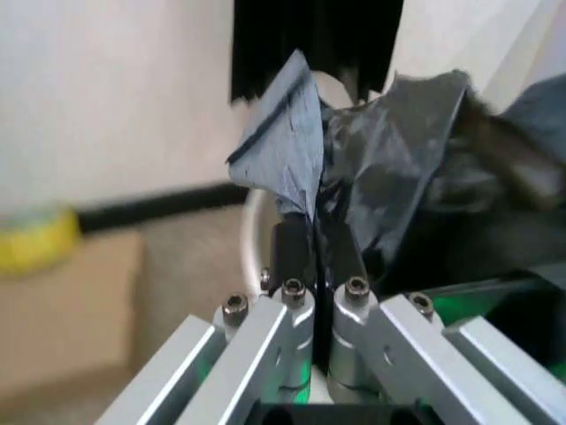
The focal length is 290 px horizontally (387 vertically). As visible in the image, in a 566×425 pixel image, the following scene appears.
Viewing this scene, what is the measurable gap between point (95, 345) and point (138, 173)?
24.8 centimetres

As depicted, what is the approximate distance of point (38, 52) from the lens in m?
0.402

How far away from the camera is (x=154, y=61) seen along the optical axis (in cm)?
44.6

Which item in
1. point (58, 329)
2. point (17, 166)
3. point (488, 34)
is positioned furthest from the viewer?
point (488, 34)

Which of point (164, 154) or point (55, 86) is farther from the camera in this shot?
point (164, 154)

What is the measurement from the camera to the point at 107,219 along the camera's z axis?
0.558m

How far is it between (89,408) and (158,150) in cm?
32.0

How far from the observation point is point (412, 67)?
0.569 metres

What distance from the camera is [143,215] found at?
0.577 metres

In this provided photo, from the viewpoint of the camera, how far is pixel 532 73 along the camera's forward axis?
0.638 m

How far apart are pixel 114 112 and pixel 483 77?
0.749m

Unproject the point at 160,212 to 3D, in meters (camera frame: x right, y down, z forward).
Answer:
(-0.248, -0.007, 0.583)

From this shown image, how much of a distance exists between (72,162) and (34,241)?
118mm

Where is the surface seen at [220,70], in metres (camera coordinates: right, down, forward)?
(-0.103, -0.186, 0.482)

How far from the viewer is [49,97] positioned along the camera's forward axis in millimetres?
434

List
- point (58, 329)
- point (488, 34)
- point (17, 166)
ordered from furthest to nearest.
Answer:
point (488, 34), point (17, 166), point (58, 329)

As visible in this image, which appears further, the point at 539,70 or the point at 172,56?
the point at 539,70

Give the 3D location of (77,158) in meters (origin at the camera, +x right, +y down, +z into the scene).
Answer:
(-0.356, -0.077, 0.491)

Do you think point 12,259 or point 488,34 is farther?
point 488,34

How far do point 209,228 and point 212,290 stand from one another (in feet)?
0.369

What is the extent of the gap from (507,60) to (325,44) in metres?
0.464

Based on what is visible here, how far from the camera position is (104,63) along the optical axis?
0.430m

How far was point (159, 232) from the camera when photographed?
565mm
